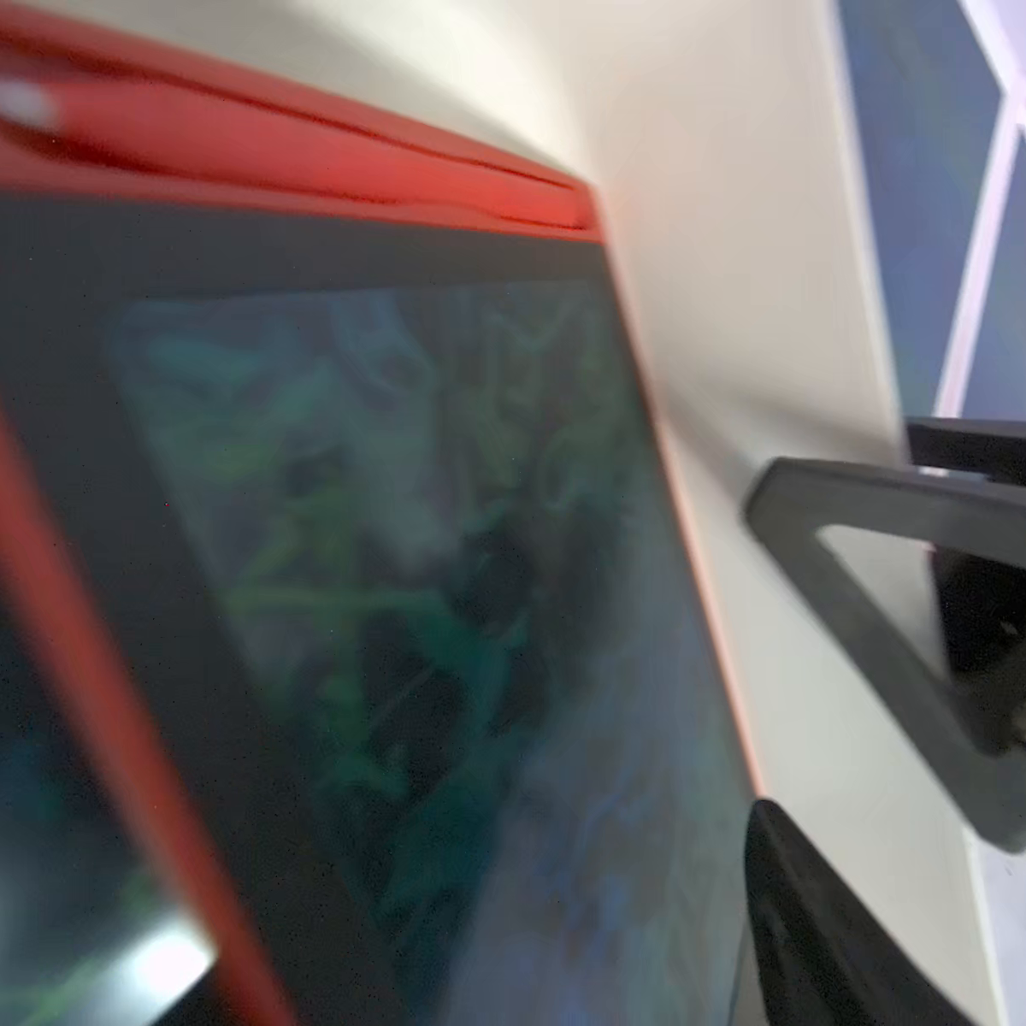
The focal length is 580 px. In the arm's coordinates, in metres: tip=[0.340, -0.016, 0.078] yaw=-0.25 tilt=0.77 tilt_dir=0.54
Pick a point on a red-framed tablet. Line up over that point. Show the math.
Red-framed tablet: at (333, 290)
Spot straight below the gripper: (445, 732)
Gap right in the image ≈ -0.039 m
Gap up in the image ≈ 0.076 m
Image right, in the arm's axes = (cos(yaw), sin(yaw)) = (cos(-0.25), sin(-0.25)) = (0.969, -0.247)
Image up, in the arm's axes = (-sin(yaw), cos(yaw)) = (0.247, 0.969)
Move = gap right * image right + gap up * image up = -0.039 * (0.969, -0.247) + 0.076 * (0.247, 0.969) = (-0.019, 0.083) m
New position = tip + move = (0.340, -0.016) + (-0.019, 0.083) = (0.321, 0.067) m
Distance to move = sqrt((-0.019)^2 + 0.083^2) = 0.085 m
Lined up already (within 0.02 m)? 0.085 >= 0.02, so no
